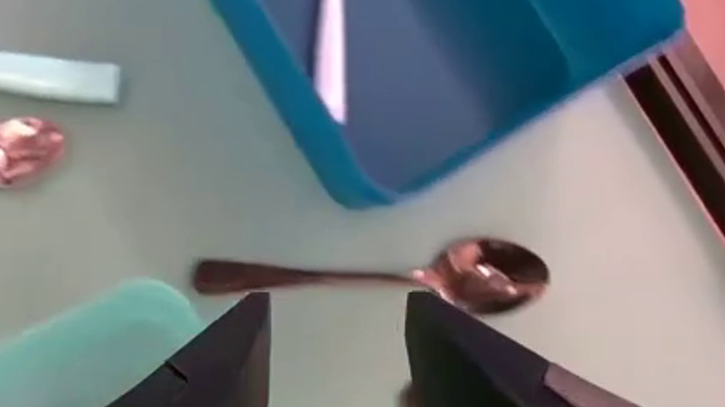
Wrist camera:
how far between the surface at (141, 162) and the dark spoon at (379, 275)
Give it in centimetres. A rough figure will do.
13 centimetres.

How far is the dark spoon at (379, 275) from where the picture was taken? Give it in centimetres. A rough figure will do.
28 centimetres.

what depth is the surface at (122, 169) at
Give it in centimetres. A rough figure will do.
26 centimetres.

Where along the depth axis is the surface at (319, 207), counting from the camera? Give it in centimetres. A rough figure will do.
28 centimetres.

